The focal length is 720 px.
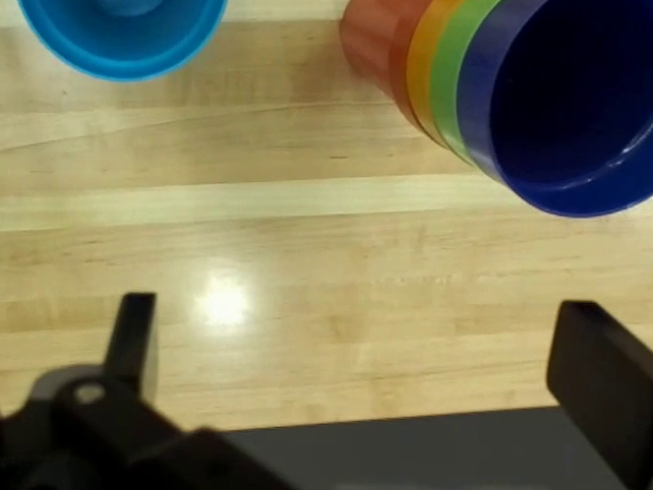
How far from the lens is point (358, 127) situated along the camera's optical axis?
492 mm

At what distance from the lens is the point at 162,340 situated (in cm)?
51.7

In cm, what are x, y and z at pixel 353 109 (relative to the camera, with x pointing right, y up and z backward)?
(1.7, 9.0, -48.7)

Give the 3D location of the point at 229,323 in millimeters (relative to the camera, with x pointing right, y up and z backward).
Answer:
(-71, -57, -525)

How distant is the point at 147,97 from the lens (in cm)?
45.0

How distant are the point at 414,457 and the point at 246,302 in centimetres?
145.5

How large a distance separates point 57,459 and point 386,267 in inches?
17.34

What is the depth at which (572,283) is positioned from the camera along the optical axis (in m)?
0.582

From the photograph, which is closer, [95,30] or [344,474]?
[95,30]

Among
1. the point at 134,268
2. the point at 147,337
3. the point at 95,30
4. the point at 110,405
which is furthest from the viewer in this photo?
the point at 134,268

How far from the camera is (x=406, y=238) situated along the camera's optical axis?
0.533 meters

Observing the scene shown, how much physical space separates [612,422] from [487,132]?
13.4 centimetres

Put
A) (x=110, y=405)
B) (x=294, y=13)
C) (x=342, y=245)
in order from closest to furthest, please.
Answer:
(x=110, y=405)
(x=294, y=13)
(x=342, y=245)

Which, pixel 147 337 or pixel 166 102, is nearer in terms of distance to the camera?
pixel 147 337

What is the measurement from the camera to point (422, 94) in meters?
0.313

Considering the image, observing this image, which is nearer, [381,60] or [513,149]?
[513,149]

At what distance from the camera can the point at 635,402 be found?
5.41 inches

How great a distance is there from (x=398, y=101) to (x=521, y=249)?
24.7 cm

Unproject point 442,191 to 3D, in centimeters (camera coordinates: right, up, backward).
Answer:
(8.0, 3.8, -52.5)

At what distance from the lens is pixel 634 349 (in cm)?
14.2

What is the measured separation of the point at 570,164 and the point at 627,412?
0.616 ft

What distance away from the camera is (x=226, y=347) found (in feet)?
1.744

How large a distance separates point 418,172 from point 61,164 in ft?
0.798
